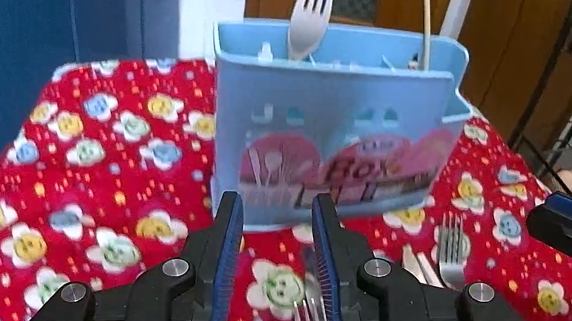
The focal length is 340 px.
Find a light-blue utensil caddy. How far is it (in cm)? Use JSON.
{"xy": [353, 125], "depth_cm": 20.3}
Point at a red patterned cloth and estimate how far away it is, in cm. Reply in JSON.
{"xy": [100, 188], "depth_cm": 25.6}
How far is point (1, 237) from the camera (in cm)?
18.5
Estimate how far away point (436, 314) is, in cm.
6.4
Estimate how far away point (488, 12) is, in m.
1.04
